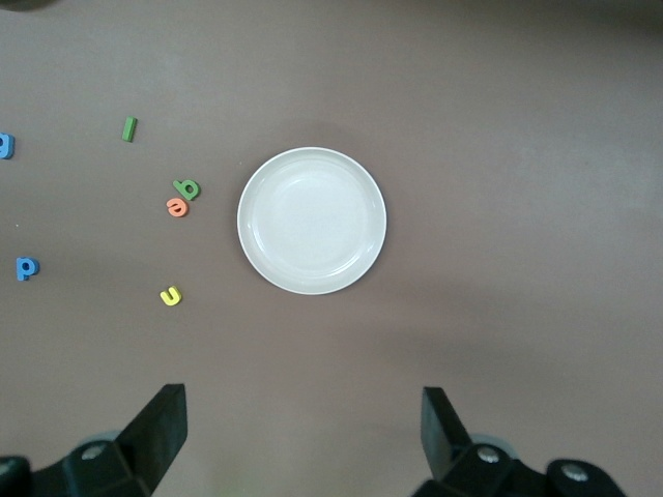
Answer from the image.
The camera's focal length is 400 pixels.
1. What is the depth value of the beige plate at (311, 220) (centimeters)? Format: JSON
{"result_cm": 55.1}
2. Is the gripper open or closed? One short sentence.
The gripper is open.
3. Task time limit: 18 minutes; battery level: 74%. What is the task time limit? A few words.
18 minutes
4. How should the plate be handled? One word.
Gently
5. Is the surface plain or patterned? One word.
Plain
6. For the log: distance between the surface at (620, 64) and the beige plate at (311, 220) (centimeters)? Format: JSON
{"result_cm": 45.7}
